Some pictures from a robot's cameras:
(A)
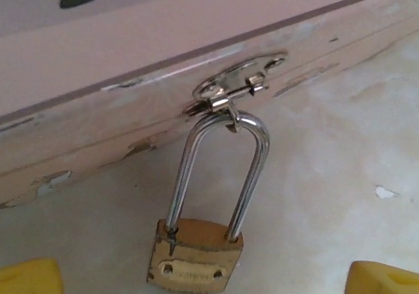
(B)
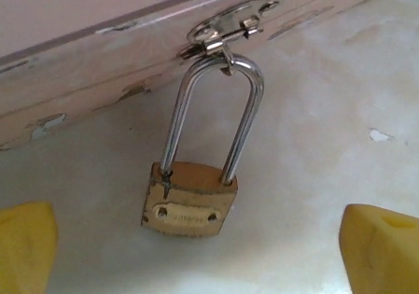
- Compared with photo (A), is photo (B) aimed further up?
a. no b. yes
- a. no
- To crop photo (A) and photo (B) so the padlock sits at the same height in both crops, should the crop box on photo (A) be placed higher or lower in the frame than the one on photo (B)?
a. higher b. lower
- b. lower
